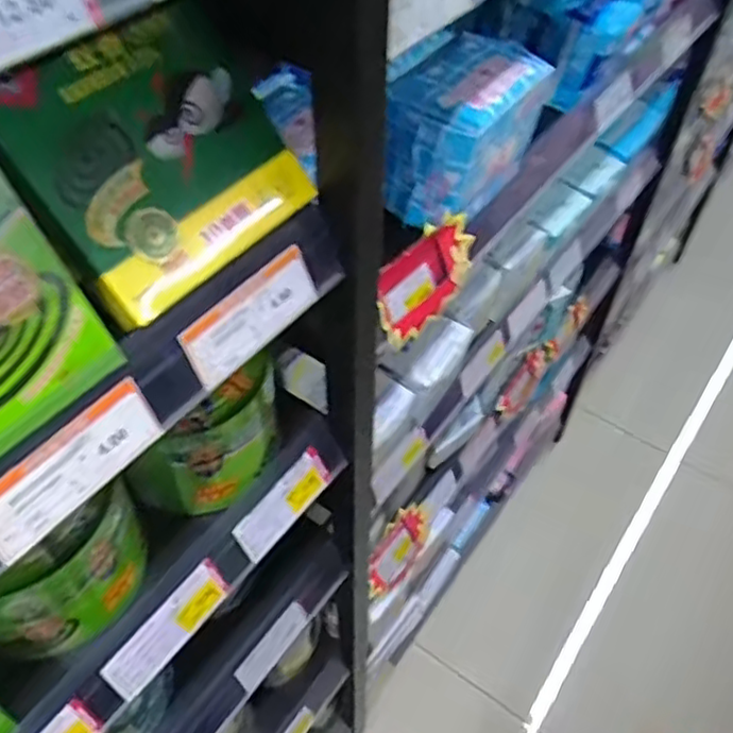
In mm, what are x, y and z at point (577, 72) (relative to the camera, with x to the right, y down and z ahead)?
(257, -358, 860)

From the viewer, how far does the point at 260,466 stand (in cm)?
56.2

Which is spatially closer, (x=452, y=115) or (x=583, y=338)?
(x=452, y=115)

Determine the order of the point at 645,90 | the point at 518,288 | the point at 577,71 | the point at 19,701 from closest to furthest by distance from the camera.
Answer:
the point at 19,701 → the point at 577,71 → the point at 518,288 → the point at 645,90

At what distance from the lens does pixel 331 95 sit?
387 millimetres

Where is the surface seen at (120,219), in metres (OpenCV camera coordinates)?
(-0.122, -0.073, 0.351)

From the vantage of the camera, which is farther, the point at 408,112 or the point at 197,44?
the point at 408,112

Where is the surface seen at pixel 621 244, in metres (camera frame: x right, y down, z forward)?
(0.608, -0.289, 1.677)

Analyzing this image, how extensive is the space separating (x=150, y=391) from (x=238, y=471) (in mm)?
199

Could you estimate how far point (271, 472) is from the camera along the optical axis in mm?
572

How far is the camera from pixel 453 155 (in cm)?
58.3

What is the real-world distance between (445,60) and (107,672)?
549 mm

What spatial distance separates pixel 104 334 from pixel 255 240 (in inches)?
4.07

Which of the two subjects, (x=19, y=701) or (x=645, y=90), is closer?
(x=19, y=701)

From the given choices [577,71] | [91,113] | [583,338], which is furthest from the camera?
[583,338]

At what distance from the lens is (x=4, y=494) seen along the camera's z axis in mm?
316

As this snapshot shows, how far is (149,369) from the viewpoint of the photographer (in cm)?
36.2

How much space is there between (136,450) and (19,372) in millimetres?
74

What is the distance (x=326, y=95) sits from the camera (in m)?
0.388

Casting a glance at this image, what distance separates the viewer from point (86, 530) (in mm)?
453

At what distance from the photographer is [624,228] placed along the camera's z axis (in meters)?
1.588

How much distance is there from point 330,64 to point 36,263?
7.18 inches

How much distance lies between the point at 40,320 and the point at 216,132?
0.147 m
